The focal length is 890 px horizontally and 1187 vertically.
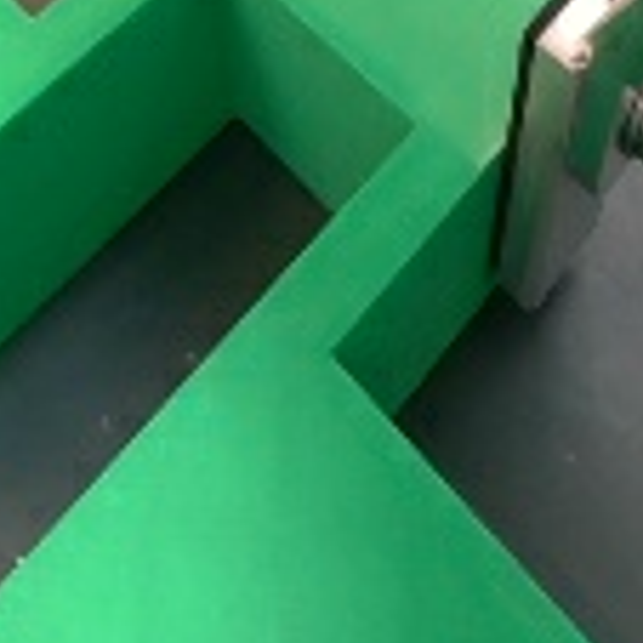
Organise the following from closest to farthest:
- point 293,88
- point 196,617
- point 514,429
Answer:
point 196,617
point 514,429
point 293,88

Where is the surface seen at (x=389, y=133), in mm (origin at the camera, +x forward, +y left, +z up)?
(137, -11, 22)

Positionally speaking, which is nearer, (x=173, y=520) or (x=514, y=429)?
(x=173, y=520)

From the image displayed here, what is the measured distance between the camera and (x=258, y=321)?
0.12 m

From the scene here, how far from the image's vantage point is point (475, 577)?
0.334 feet

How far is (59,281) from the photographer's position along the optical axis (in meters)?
0.15

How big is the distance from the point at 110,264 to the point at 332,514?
0.06m

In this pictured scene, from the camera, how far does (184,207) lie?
0.506 ft

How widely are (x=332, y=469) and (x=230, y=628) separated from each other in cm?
1.9

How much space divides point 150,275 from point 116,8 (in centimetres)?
3.3

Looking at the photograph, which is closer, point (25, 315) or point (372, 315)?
point (372, 315)

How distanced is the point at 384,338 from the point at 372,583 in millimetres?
31

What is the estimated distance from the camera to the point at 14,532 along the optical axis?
129mm

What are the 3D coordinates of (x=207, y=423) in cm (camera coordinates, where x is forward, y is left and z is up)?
(11.1, 1.4, -1.0)

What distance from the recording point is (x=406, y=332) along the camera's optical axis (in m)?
0.13

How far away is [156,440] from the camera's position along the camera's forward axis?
111 mm

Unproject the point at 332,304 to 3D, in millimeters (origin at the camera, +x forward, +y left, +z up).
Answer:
(118, -2, 2)

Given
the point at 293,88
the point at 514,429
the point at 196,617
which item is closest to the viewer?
the point at 196,617

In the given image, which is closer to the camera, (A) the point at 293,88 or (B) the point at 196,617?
(B) the point at 196,617

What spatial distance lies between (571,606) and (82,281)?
85mm

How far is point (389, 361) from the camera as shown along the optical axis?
0.13 meters

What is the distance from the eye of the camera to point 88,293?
146 millimetres

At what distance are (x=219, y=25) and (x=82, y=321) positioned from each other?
0.157 ft
